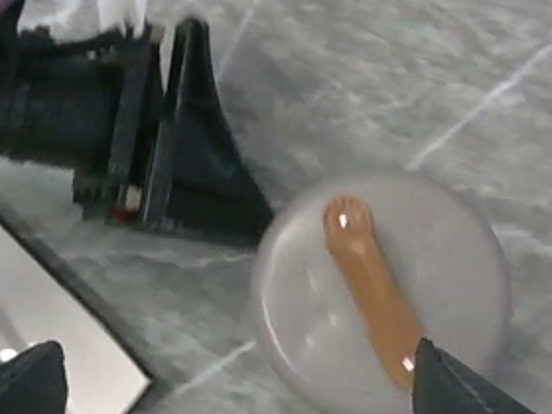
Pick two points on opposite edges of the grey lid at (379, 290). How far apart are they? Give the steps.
True size ≈ 10.8 cm
Edge pixels: (270, 364), (483, 221)
Size in pixels = √((483 − 270)² + (364 − 221)²) = 257 px
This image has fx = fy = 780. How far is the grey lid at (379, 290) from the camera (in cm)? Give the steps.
Distance = focal length × true size ÷ size in pixels = 780 × 10.8 ÷ 257 = 32.8 cm
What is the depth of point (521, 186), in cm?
47.7
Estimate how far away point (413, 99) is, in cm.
49.0
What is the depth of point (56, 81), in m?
0.348
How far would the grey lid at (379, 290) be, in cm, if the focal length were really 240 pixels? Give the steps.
Distance = focal length × true size ÷ size in pixels = 240 × 10.8 ÷ 257 = 10.1 cm
